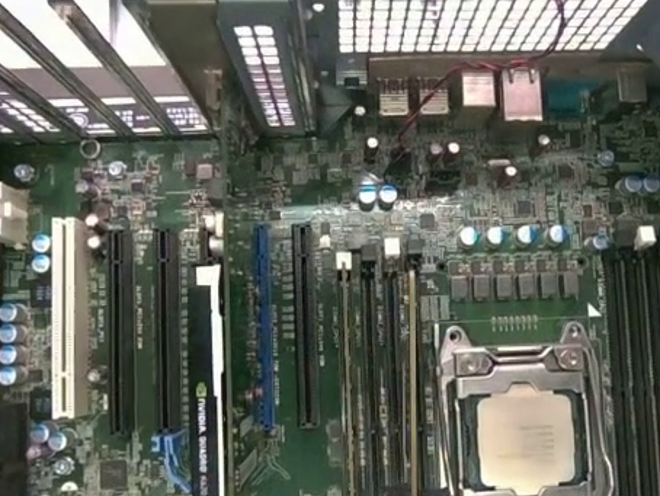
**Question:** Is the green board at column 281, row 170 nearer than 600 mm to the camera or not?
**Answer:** Yes.

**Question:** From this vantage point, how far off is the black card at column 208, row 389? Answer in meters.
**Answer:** 0.189 m.

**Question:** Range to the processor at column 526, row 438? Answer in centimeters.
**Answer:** 24.1 cm.

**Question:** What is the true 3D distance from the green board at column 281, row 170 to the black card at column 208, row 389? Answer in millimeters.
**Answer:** 117 mm.

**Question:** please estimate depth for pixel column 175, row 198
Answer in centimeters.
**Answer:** 27.1 cm.

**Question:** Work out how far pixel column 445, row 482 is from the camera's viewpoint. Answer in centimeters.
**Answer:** 24.3 cm.

